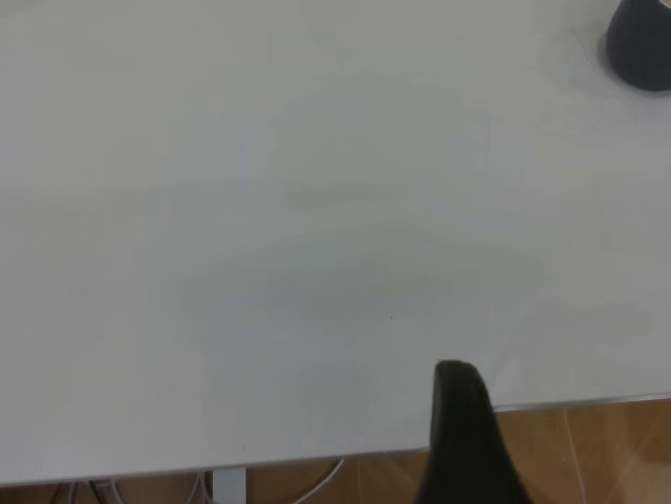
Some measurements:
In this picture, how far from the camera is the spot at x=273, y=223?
approximately 20.5 in
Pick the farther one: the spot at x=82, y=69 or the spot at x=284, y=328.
the spot at x=82, y=69
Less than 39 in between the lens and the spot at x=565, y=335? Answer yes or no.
yes
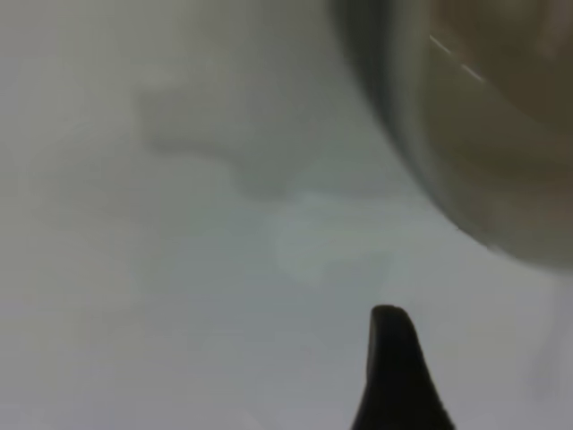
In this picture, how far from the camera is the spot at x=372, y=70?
approximately 7.8 in
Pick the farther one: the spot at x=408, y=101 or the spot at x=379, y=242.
the spot at x=379, y=242
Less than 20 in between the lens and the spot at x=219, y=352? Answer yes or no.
yes
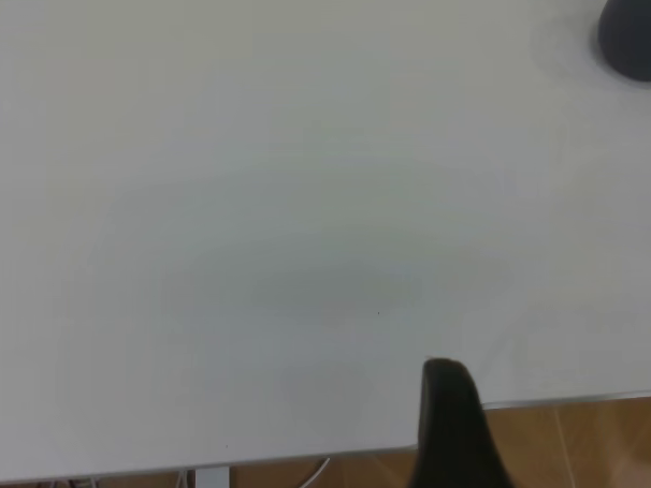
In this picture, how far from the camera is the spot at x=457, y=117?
approximately 22.2 in
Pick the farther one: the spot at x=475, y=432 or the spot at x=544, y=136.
the spot at x=544, y=136
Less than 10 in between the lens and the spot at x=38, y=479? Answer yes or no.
no
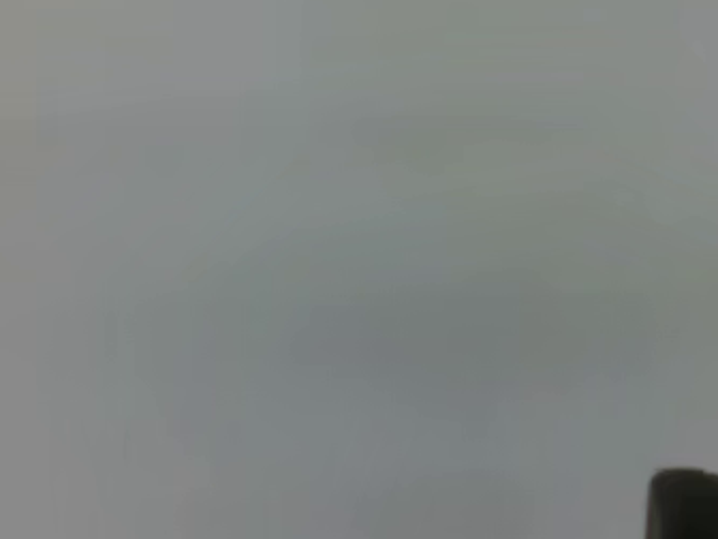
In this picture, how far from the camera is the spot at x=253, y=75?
approximately 21.7 in
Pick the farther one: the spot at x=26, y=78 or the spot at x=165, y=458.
the spot at x=26, y=78
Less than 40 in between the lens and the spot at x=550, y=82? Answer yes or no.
yes
